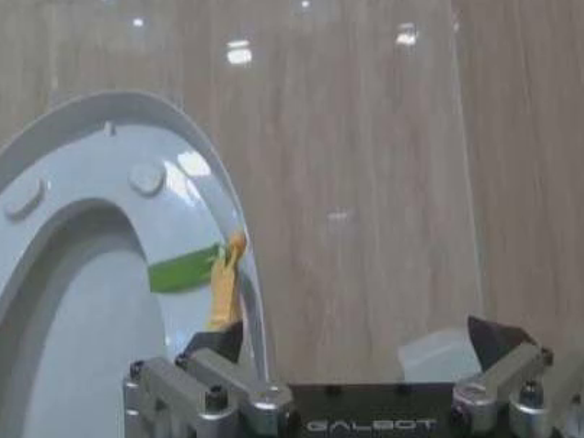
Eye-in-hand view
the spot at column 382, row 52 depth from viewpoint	77 cm.
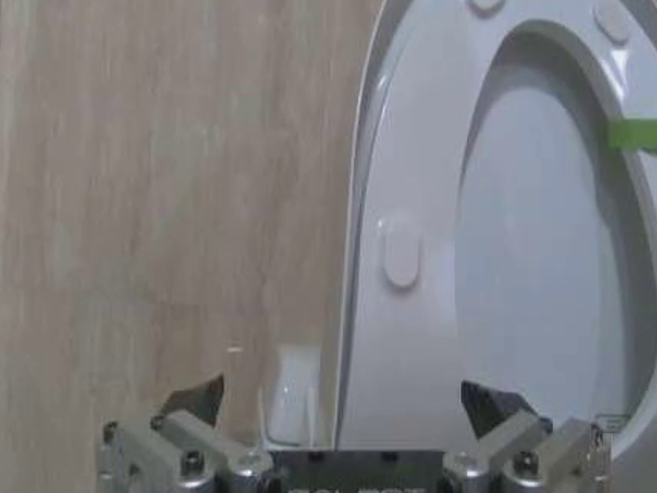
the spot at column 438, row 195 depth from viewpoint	42 cm.
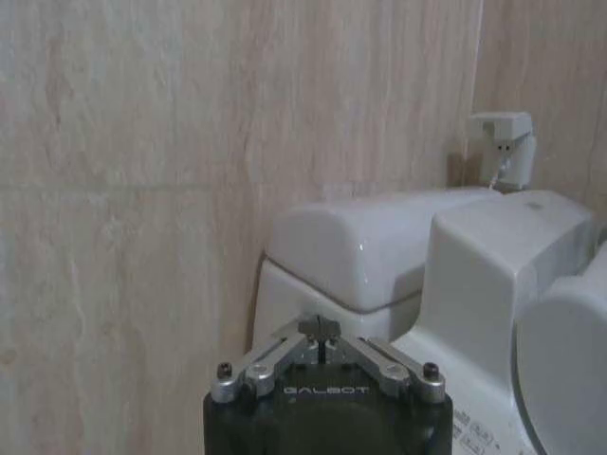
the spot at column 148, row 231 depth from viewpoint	31 cm.
